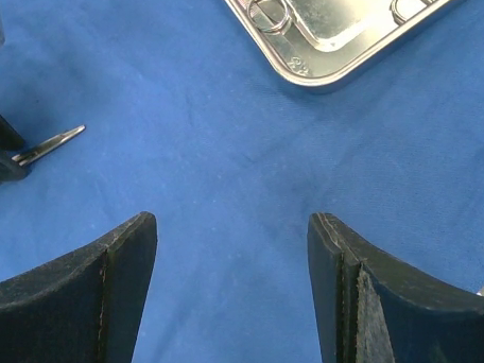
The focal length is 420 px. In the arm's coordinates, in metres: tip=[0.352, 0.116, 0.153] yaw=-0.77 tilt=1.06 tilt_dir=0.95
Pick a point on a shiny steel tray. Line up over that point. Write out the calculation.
Shiny steel tray: pixel (358, 10)
Spot straight below the gripper: (287, 228)
Gap right in the picture ≈ 0.052 m
Gap up in the picture ≈ 0.145 m
Picture right, in the arm's axes = (cos(yaw), sin(yaw)) = (cos(-0.77), sin(-0.77)) = (0.718, -0.696)
Picture up, in the arm's axes = (-sin(yaw), cos(yaw)) = (0.696, 0.718)
Move = gap right × picture right + gap up × picture up = 0.052 × (0.718, -0.696) + 0.145 × (0.696, 0.718) = (0.138, 0.068) m
Target = tip + move = (0.352, 0.116) + (0.138, 0.068) = (0.490, 0.184) m
Distance to move = √(0.138² + 0.068²) = 0.154 m
Lined up before moving (within 0.02 m)? 0.154 ≥ 0.02, so no
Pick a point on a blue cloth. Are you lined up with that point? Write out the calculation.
Blue cloth: pixel (178, 105)
Spot straight below the gripper: (287, 228)
Gap right in the picture ≈ -0.077 m
Gap up in the picture ≈ 0.088 m
Picture right, in the arm's axes = (cos(yaw), sin(yaw)) = (cos(-0.77), sin(-0.77)) = (0.718, -0.696)
Picture up, in the arm's axes = (-sin(yaw), cos(yaw)) = (0.696, 0.718)
Move = gap right × picture right + gap up × picture up = -0.077 × (0.718, -0.696) + 0.088 × (0.696, 0.718) = (0.006, 0.117) m
Target = tip + move = (0.352, 0.116) + (0.006, 0.117) = (0.358, 0.233) m
Distance to move = √(0.006² + 0.117²) = 0.117 m
Lined up (within 0.02 m)? 0.117 ≥ 0.02, so no
